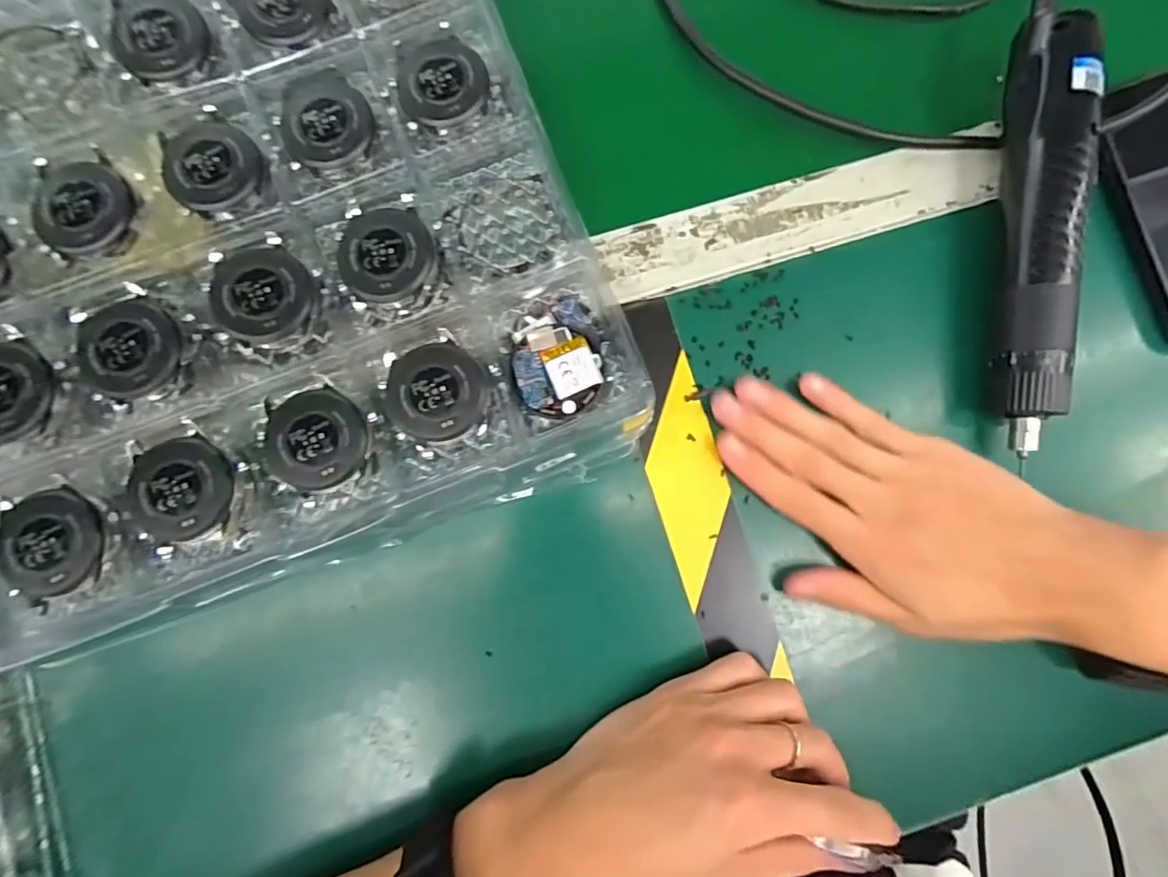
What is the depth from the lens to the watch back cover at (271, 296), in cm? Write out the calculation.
Edges: (208, 296), (321, 296)
True span across the view ~ 5.1 cm
Apparent span = 321 - 208 = 113 px
Focal length ~ 570 px
Depth = focal length * true span / apparent span = 570 * 5.1 / 113 = 25.7 cm
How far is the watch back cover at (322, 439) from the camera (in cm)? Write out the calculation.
Edges: (263, 439), (369, 439)
True span across the view ~ 4.6 cm
Apparent span = 369 - 263 = 106 px
Depth = focal length * true span / apparent span = 570 * 4.6 / 106 = 24.7 cm
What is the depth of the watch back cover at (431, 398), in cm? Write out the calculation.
Edges: (385, 391), (490, 391)
True span across the view ~ 4.7 cm
Apparent span = 490 - 385 = 105 px
Depth = focal length * true span / apparent span = 570 * 4.7 / 105 = 25.5 cm
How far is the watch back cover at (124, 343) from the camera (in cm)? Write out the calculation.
Edges: (75, 348), (185, 348)
True span across the view ~ 4.9 cm
Apparent span = 185 - 75 = 110 px
Depth = focal length * true span / apparent span = 570 * 4.9 / 110 = 25.4 cm
